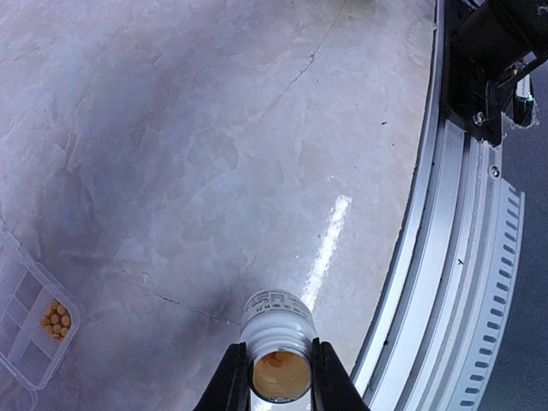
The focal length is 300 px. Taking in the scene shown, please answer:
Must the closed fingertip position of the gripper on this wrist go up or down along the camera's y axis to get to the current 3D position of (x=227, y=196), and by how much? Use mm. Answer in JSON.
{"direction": "up", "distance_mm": 56}

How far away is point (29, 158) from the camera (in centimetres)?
15.0

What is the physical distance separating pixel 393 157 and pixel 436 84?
0.312 ft

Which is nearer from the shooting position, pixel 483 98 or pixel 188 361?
pixel 188 361

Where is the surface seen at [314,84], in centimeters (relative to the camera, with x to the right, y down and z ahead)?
(2.7, -8.4, 19.6)

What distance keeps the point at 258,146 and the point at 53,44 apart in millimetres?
187

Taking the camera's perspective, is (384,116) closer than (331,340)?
No

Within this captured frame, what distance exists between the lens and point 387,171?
0.192m

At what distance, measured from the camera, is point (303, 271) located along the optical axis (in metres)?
0.169

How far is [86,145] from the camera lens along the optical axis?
0.160 meters

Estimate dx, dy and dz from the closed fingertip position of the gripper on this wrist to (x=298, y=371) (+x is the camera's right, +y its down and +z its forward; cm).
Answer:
(0.6, 0.0, -1.0)

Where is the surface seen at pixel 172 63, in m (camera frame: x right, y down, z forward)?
(-0.069, -0.096, 0.181)

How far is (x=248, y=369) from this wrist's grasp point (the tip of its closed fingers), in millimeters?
15

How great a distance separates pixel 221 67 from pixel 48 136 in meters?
0.126

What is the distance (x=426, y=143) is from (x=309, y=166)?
0.098m

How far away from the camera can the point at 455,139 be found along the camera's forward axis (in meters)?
0.210

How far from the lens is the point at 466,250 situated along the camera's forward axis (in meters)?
0.191

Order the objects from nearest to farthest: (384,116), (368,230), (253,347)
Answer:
(253,347), (368,230), (384,116)

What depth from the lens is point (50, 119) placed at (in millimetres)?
158

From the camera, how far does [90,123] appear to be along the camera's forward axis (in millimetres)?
163

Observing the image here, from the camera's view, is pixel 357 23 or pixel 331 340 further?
pixel 357 23

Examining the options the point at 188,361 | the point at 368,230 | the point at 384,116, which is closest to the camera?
the point at 188,361

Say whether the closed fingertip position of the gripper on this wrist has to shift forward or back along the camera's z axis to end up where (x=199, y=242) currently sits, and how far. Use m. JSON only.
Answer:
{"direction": "forward", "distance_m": 0.068}

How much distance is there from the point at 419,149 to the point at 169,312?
0.197 metres

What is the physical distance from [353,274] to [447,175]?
108 mm

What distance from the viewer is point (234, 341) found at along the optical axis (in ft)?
0.506

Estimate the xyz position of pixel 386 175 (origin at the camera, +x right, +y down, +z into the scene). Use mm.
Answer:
(74, -20, 192)
